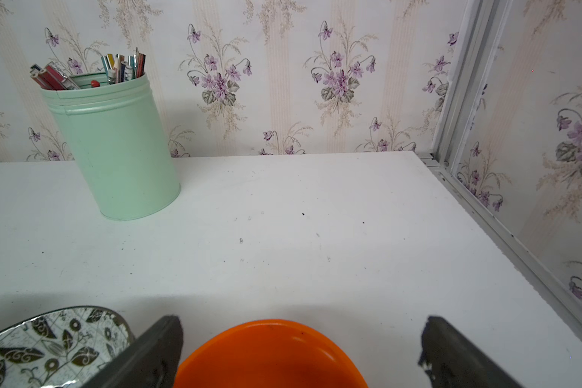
**Sighting down the gripper, is the orange bowl at (272, 366) within 4cm of that line? True or false?**
false

**Needed: the hand-frame displacement taking the fingertips to the floral bowl at (23, 368). Round it. Tell me briefly.**
17cm left, 7cm down and 3cm forward.

